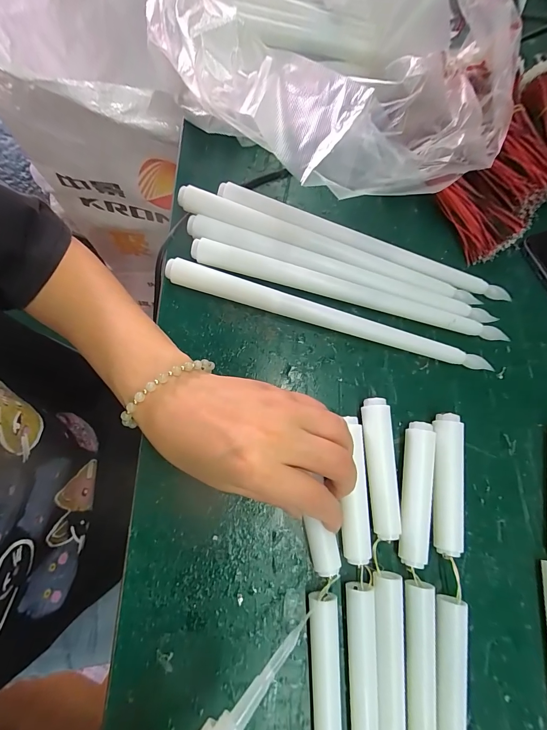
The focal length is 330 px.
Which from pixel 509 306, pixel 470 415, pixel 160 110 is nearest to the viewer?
pixel 470 415

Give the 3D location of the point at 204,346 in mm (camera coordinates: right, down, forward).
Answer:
(-53, -14, 250)

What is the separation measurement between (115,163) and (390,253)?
392 millimetres

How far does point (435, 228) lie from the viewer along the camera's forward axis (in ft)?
0.945

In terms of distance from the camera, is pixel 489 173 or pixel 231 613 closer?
pixel 231 613

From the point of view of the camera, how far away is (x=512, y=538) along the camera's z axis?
21.9 cm

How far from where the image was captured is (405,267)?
0.850ft

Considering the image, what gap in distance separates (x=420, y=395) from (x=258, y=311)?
0.140 metres

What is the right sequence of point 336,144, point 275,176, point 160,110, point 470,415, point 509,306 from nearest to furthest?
point 336,144
point 470,415
point 509,306
point 275,176
point 160,110

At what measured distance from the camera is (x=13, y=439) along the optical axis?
0.792ft

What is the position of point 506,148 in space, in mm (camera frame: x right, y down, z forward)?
(190, -177, 266)

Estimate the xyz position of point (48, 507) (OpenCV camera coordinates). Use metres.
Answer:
(-0.207, 0.130, 0.299)

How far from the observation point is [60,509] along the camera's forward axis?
12.63 inches

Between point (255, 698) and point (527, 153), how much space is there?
41.3 centimetres

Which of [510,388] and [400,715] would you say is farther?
[510,388]

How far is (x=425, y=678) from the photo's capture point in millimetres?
191

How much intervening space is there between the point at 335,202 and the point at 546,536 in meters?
0.298

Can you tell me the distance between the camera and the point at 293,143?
20.5 centimetres

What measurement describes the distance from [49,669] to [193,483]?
341 millimetres

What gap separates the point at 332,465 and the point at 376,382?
9.7cm

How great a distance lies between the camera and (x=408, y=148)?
19.9 cm

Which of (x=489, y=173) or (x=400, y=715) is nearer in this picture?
(x=400, y=715)

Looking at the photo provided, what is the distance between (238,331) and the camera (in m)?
0.256
